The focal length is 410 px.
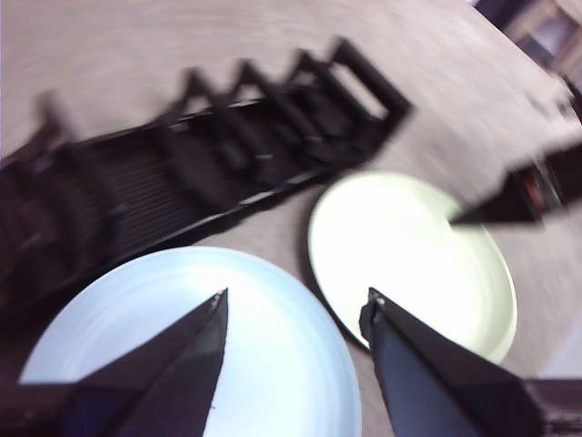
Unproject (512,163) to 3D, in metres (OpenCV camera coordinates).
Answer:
(0.301, -0.078, 0.583)

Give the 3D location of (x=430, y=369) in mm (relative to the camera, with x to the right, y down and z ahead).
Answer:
(27, 30, 84)

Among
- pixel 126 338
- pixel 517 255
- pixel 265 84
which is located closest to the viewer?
pixel 126 338

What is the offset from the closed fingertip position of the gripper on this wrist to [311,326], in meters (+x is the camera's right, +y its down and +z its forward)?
(0.010, 0.055, 0.183)

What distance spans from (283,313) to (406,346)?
23.4 centimetres

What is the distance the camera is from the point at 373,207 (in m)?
0.429

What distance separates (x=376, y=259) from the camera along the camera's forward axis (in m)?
0.392

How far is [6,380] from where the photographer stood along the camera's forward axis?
24.1 cm

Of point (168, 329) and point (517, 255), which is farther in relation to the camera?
point (517, 255)

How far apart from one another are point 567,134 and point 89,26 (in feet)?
2.389

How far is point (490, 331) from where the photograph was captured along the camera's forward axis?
0.387 metres

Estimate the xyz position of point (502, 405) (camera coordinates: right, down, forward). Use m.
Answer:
(0.030, 0.027, 0.061)

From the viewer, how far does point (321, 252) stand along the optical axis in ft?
1.224

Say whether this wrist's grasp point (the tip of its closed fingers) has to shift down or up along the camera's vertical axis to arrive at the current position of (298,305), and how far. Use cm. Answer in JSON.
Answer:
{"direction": "down", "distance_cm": 4.0}

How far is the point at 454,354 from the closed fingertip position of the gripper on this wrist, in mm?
55

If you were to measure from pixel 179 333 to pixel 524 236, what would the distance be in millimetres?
495

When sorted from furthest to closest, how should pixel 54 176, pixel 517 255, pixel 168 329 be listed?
1. pixel 517 255
2. pixel 54 176
3. pixel 168 329

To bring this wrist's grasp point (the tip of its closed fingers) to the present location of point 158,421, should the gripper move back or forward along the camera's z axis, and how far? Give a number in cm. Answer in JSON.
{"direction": "back", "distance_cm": 5.2}

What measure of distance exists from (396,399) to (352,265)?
10.81 inches

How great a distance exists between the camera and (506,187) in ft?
1.157

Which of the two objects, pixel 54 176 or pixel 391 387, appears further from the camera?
pixel 54 176

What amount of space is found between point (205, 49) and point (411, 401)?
47.4 centimetres

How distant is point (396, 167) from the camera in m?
0.487

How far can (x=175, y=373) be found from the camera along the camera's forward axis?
0.288 feet

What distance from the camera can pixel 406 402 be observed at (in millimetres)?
98

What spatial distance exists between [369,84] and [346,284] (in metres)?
0.213

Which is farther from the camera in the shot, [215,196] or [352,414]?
[215,196]
